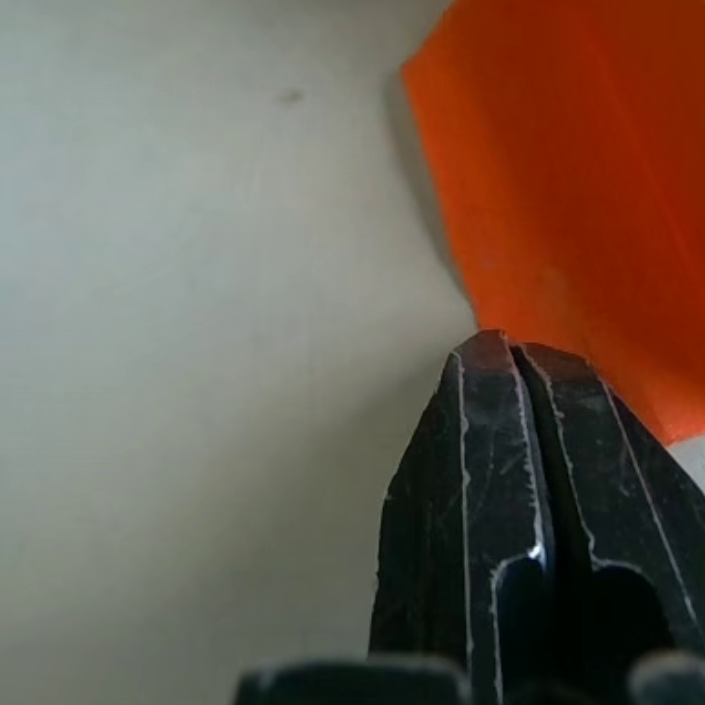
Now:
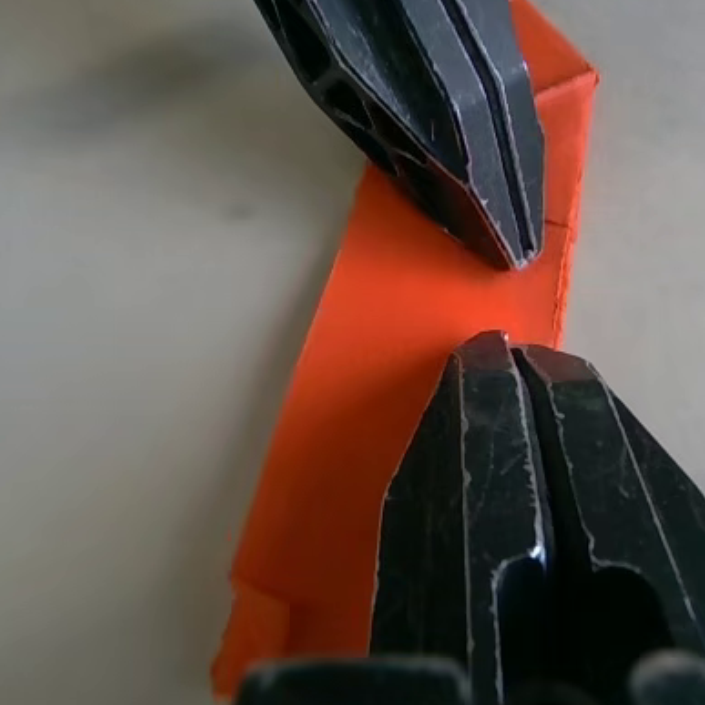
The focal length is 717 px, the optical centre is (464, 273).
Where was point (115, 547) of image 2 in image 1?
[211, 349]
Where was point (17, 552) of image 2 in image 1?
[131, 355]
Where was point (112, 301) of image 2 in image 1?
[193, 152]
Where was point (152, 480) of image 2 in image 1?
[237, 295]
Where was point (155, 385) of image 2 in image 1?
[235, 219]
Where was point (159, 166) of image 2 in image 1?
[225, 36]
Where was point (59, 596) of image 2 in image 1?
[168, 388]
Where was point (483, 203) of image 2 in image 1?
moved
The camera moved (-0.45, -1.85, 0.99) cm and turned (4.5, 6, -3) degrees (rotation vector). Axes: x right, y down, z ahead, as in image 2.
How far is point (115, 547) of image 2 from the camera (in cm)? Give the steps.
Match in image 1: (211, 349)
Lens distortion: small
Corrected for the turn = (211, 349) rotated by (-4.5, -6, 3) degrees = (114, 395)
Disparity in y = 395 - 547 = -152 px
Pixels from centre = 395 - 273 = 122 px
Depth = (focal length * move down - pixels from centre * move ahead) / disparity = (717 * (-1.85) - 122 * 0.99) / (-152) = (-1326.45 - 120.78) / (-152) = -1447.23 / (-152) = 9.5 cm
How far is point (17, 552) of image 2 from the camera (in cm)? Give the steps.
Match in image 1: (131, 355)
Lens distortion: too large to triangulate
Depth ≈ 9.2 cm
